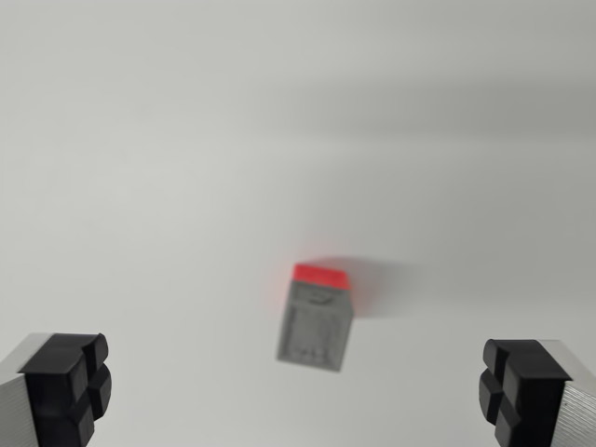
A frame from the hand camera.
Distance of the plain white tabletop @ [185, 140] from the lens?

459 millimetres.

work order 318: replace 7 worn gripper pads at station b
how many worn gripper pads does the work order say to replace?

7 pads

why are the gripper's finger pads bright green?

they aren't green, the finger pads are black.

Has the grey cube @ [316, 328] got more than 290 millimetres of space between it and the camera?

yes

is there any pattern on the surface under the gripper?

no, it's plain with no printed pattern, just some soft shadows.

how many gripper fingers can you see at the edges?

there are two gripper fingers, one on each side.

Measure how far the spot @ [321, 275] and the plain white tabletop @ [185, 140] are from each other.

My estimate is 187 millimetres.

